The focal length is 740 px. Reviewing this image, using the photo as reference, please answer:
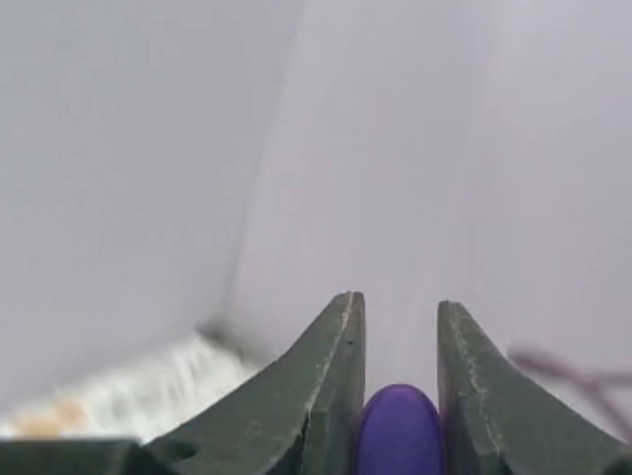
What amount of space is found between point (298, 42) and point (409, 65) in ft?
0.46

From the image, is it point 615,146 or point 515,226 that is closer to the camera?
point 615,146

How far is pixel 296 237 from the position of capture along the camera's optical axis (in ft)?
2.91

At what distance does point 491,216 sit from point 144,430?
0.40m

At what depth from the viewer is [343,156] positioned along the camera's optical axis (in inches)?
33.00

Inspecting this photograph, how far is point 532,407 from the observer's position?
86 millimetres

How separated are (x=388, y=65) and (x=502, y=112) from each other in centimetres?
13.7

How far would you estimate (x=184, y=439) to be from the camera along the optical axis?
3.17 inches

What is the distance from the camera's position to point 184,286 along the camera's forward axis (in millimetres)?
866

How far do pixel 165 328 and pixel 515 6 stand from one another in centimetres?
51.7

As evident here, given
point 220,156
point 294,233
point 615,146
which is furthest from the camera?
point 294,233

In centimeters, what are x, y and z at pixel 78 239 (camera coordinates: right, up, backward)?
(-21.1, -0.1, -69.5)

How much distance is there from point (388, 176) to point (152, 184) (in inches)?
9.74

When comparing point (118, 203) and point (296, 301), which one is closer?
point (118, 203)

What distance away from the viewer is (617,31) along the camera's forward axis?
0.66 metres

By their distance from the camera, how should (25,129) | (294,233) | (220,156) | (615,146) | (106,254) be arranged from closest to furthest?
(25,129), (615,146), (106,254), (220,156), (294,233)

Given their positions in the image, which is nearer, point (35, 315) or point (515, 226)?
point (35, 315)

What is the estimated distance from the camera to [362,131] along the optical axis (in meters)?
0.82

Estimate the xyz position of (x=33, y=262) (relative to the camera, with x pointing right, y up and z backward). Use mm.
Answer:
(-238, -20, -662)

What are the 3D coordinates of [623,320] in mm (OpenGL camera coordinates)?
(303, -82, -703)

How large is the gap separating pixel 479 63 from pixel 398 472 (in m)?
0.68

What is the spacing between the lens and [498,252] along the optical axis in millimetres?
760

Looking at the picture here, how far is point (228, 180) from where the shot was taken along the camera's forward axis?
33.75 inches
